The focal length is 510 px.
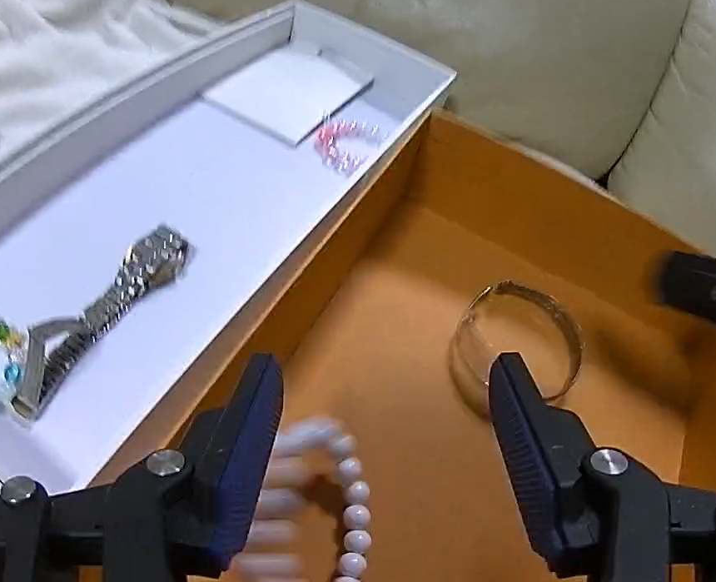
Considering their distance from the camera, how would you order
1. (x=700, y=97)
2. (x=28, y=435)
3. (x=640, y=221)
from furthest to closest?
(x=700, y=97)
(x=640, y=221)
(x=28, y=435)

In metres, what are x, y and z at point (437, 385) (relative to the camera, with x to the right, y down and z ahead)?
(0.033, 0.041, 0.213)

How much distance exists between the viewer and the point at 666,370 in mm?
242

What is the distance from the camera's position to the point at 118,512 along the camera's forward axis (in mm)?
69

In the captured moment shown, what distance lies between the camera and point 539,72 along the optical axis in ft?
1.111

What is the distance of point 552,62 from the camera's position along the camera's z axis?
0.336 meters

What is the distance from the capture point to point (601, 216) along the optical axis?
0.230 m

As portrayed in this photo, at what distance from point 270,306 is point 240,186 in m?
0.127

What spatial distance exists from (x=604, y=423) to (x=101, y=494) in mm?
212

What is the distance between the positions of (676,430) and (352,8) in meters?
0.358

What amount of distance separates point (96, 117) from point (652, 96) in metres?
0.397

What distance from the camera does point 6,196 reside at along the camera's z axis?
0.640 feet

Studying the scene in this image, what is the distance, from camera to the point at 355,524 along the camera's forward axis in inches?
6.75

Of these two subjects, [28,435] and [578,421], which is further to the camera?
[28,435]

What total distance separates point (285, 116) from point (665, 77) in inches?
12.03

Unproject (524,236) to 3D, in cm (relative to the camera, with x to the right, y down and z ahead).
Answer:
(8.8, -2.8, 25.9)

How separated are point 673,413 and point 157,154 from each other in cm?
31.0

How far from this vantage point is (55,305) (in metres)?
0.193

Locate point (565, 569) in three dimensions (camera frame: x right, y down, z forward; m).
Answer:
(0.033, 0.047, 0.071)

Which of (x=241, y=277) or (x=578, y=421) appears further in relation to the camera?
(x=241, y=277)

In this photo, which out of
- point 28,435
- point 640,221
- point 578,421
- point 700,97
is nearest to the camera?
point 578,421

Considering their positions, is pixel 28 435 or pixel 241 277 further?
pixel 241 277

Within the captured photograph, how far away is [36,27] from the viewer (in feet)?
0.970
